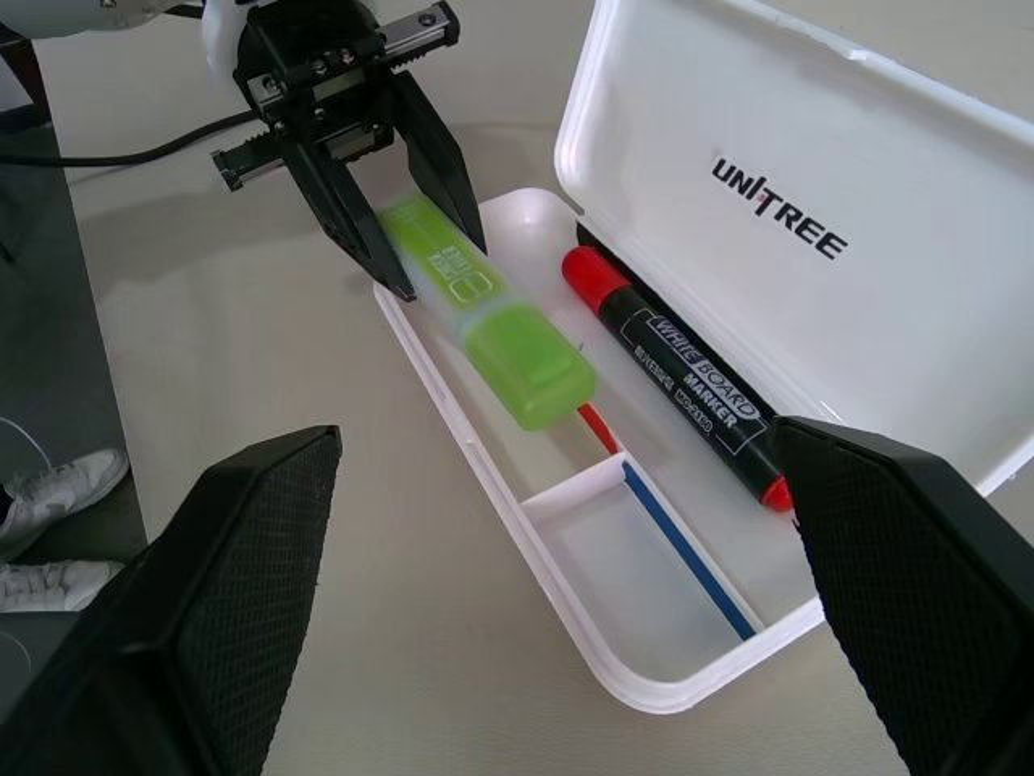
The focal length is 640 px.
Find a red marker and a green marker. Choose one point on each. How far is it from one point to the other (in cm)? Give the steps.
Red marker: at (705, 388), depth ≈ 20.5 cm
Green marker: at (537, 372), depth ≈ 20.4 cm
Difference in the image plane ≈ 5.4 cm
Depth difference = 20.5 - 20.4 = 0.1 cm
Straight-line distance = √(difference in the image plane² + depth difference²) = √(5.4² + 0.1²) = 5.4 cm
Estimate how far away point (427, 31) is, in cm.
22.5
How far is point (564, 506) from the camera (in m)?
0.204
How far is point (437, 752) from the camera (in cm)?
16.3
